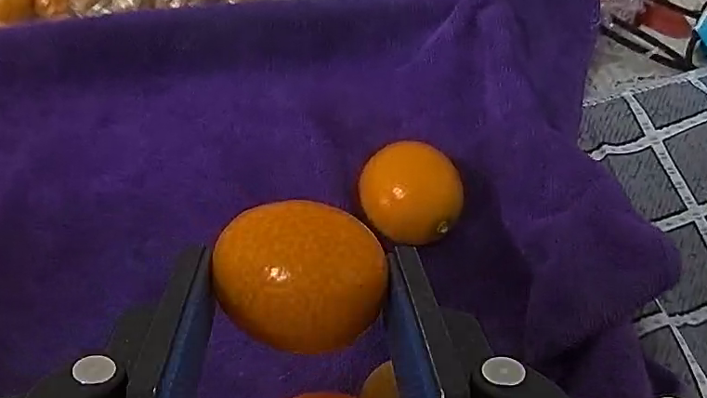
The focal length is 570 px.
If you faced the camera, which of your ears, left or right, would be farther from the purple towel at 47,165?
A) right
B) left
B
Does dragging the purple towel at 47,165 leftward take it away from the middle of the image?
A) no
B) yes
B
